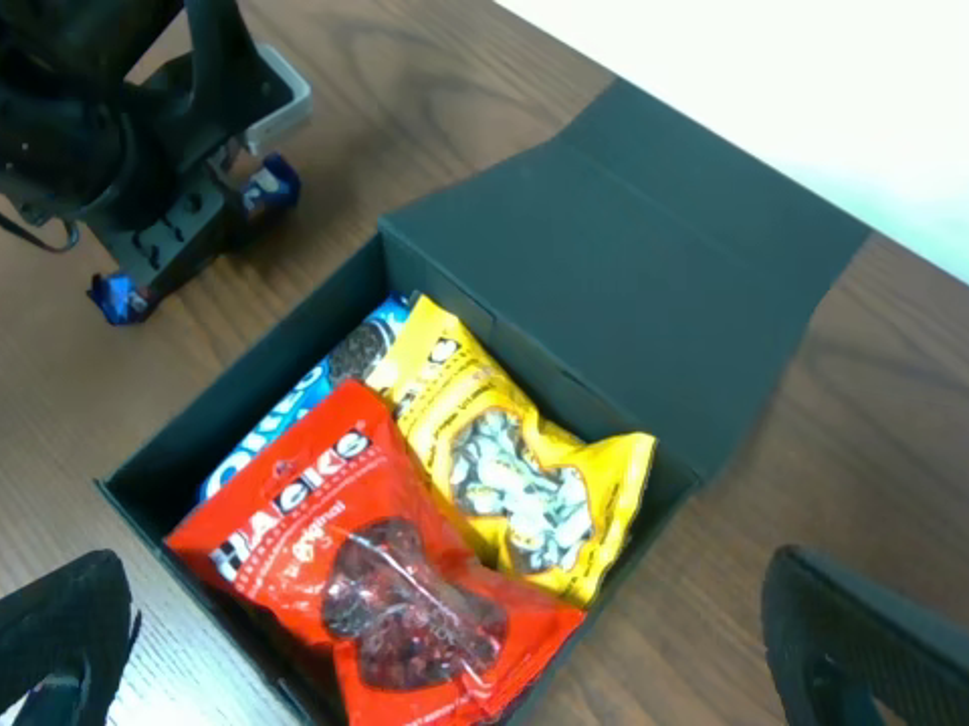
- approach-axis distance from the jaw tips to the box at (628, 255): 29.5 cm
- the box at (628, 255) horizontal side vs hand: right
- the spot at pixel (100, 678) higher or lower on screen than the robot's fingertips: lower
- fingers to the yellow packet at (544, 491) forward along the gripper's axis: 18.1 cm
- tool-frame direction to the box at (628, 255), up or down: down
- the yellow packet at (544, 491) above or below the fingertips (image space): above
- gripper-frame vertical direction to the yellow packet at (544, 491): down
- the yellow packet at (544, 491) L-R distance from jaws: right by 4.9 cm
